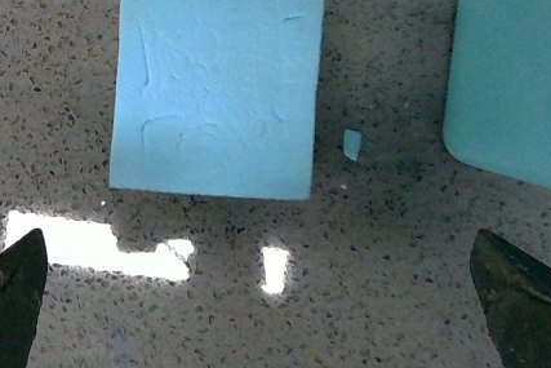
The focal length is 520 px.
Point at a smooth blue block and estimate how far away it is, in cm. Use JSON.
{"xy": [220, 56], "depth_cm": 14.4}
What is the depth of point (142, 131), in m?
0.144
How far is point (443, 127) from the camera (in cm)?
19.7
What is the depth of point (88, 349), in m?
0.198
